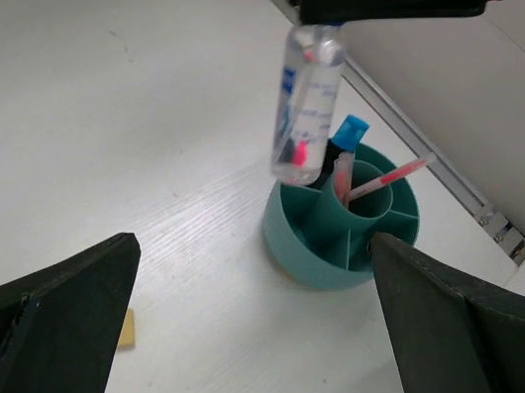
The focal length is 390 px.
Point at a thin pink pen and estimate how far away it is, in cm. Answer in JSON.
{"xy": [390, 178], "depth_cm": 36.2}
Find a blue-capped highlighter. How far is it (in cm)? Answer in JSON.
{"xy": [351, 134], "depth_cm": 39.4}
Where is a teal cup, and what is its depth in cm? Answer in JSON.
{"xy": [286, 238], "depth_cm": 36.2}
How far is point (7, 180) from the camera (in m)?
0.401
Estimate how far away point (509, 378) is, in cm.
6.5
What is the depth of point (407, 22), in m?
0.573
